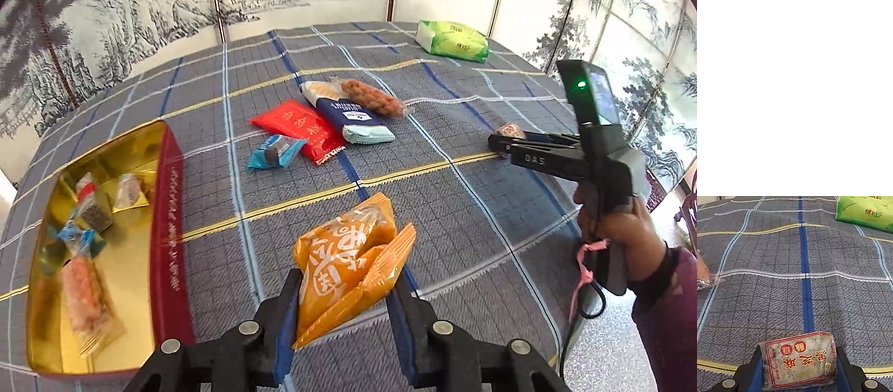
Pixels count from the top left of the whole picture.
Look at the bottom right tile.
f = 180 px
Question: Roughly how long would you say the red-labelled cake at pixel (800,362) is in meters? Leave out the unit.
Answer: 0.047

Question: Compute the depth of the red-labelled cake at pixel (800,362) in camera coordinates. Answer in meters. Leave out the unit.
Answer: 0.104

